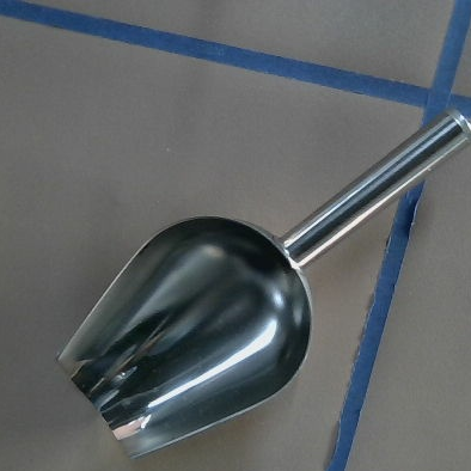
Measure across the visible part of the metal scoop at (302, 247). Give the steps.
Real size ≈ 23.9 cm
Edges: (95, 405), (467, 122)
Size in pixels = √((467 − 95)² + (405 − 122)²) = 467 px
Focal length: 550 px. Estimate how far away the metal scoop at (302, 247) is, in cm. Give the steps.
Depth = focal length × real size / size in pixels = 550 × 23.9 / 467 = 28.1 cm
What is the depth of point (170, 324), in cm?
28.7
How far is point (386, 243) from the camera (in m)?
0.296
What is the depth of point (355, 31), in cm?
29.0
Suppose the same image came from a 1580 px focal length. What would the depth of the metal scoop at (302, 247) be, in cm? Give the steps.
Depth = focal length × real size / size in pixels = 1580 × 23.9 / 467 = 80.9 cm
